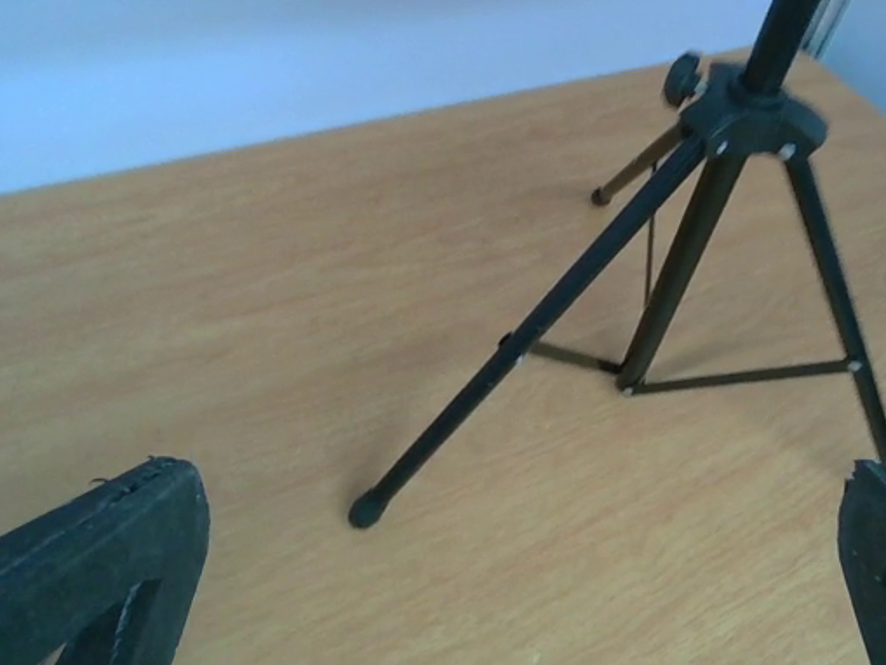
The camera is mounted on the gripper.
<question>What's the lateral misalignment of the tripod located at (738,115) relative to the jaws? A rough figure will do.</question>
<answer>Estimate: 94mm to the right.</answer>
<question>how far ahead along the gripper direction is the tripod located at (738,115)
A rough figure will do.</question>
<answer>Roughly 230mm.</answer>
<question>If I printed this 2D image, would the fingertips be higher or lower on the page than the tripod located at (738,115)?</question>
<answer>The fingertips are lower in the 2D image.</answer>
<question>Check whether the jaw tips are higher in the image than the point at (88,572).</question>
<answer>Yes.</answer>
